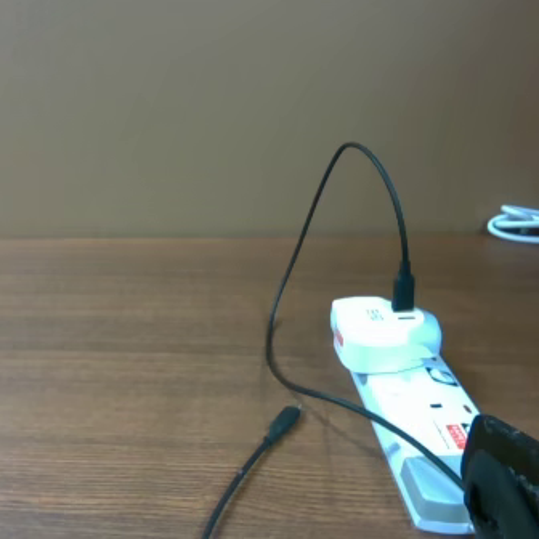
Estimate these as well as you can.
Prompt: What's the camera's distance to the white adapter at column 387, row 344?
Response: Approx. 34.0cm

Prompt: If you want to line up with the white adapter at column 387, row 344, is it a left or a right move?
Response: Right

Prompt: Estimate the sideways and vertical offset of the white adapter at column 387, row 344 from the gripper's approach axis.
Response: Right: 11.2cm, then down: 12.7cm

